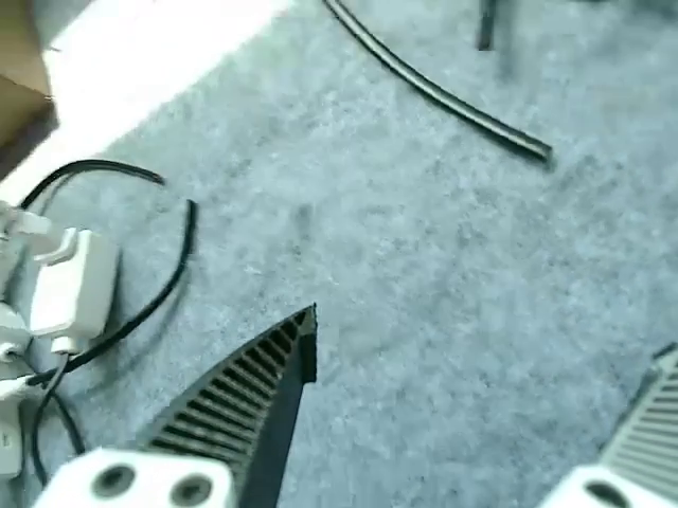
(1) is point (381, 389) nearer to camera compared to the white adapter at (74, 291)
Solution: Yes
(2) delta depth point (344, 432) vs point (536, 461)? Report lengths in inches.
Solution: Around 1.1 inches, I think.
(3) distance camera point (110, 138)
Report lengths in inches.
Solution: Around 9.8 inches.
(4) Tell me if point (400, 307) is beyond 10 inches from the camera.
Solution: No
